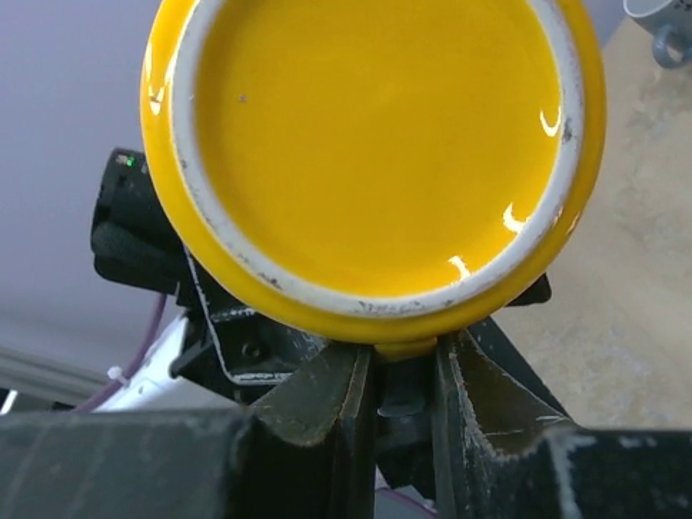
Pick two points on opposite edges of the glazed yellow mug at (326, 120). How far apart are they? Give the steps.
Physical span ~ 7.7 cm
Edge pixels: (142, 120), (604, 120)
Span in pixels = 604 - 142 = 462 px
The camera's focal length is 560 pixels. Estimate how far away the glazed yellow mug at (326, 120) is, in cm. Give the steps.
Depth = focal length * physical span / span in pixels = 560 * 7.7 / 462 = 9.3 cm
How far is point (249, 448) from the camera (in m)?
0.04
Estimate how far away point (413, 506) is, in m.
0.58
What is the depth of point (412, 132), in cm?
9.1
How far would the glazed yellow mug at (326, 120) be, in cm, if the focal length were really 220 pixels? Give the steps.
Depth = focal length * physical span / span in pixels = 220 * 7.7 / 462 = 3.7 cm
